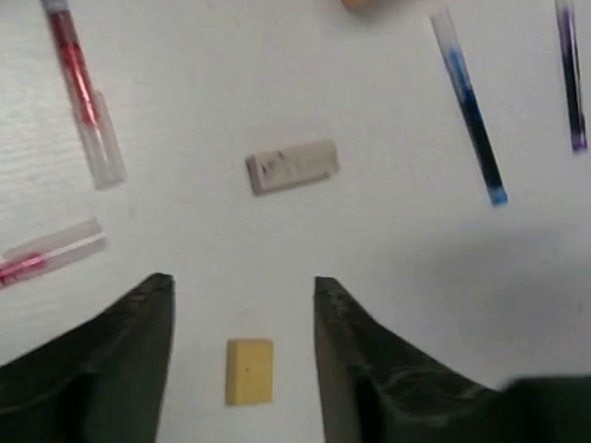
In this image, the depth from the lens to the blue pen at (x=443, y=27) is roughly 0.396 meters.
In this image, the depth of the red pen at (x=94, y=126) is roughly 0.276 meters.
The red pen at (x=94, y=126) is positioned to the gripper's left.
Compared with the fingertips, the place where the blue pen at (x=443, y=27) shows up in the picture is higher.
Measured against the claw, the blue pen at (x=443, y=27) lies right.
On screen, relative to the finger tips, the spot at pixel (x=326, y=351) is lower.
